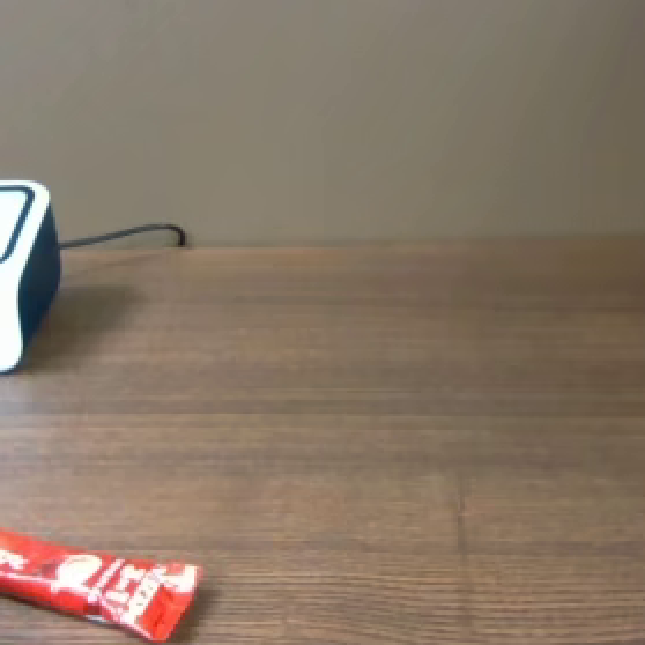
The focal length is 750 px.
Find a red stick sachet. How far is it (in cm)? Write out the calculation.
Pixel: (98, 586)
Endpoints: (78, 615), (91, 551)
Size in the image = sqrt((91 - 78)^2 + (615 - 551)^2) = 65 px
Physical size ≈ 2.5 cm
Distance = focal length * physical size / size in the image = 750 * 2.5 / 65 = 28.8 cm
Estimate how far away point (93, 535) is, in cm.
34.3
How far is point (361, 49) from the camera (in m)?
0.57
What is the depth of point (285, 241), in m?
0.64
